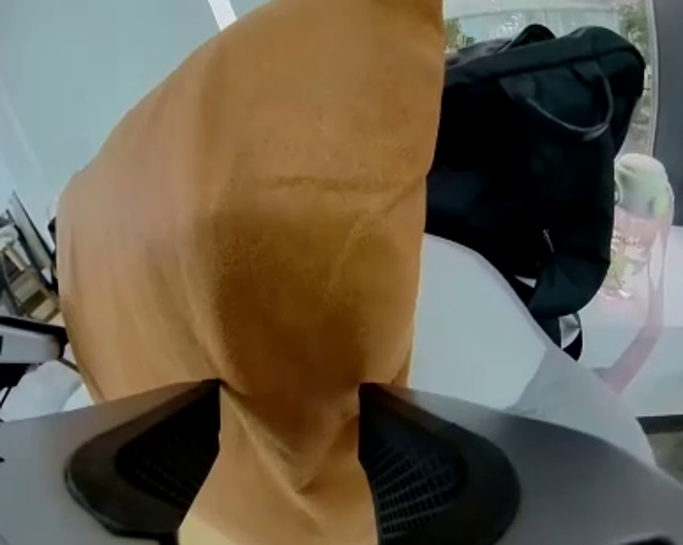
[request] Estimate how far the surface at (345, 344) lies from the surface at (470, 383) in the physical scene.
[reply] Estimated: 0.186 metres.
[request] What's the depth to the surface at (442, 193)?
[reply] About 0.296 metres from the camera.
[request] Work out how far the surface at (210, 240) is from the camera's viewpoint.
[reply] 0.084 metres, roughly.
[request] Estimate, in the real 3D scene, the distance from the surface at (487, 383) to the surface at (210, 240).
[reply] Around 0.246 metres.
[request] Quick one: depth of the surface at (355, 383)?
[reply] 0.101 metres or so.
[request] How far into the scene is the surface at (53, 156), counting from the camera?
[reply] Somewhere near 0.807 metres.
